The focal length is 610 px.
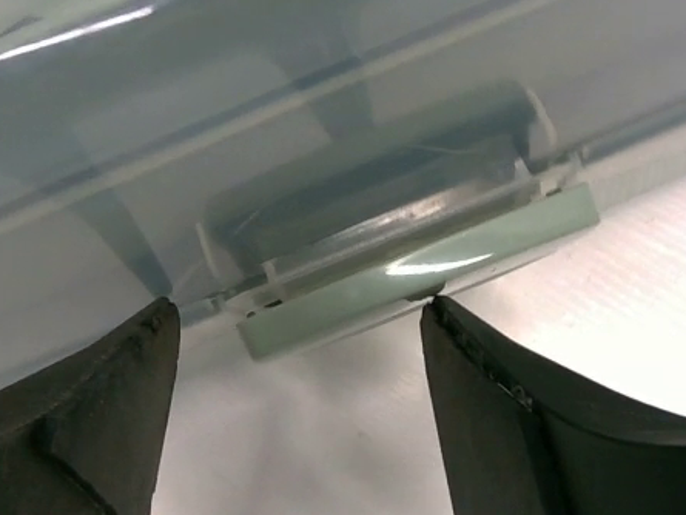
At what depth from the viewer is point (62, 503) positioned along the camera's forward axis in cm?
8.0

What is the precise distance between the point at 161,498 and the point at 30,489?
210mm

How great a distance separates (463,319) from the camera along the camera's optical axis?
0.420ft

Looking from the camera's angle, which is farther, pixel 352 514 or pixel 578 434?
pixel 352 514

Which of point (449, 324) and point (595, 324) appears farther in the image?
point (595, 324)

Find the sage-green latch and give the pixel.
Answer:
(423,267)

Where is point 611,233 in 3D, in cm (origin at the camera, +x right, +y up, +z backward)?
(11.3, 1.1, -26.4)

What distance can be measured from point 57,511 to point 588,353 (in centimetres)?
22.4

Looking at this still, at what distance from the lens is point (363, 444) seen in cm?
25.8

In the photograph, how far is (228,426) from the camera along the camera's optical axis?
0.267m

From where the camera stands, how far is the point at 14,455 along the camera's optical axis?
67 mm

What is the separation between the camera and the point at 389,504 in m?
0.251

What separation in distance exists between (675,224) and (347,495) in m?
0.177

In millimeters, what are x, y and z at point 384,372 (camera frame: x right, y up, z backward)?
(17, -48, -264)

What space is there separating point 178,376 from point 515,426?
0.213 metres

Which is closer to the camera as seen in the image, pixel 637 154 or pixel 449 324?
pixel 449 324

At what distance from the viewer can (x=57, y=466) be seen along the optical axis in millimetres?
78

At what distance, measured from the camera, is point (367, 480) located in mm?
254
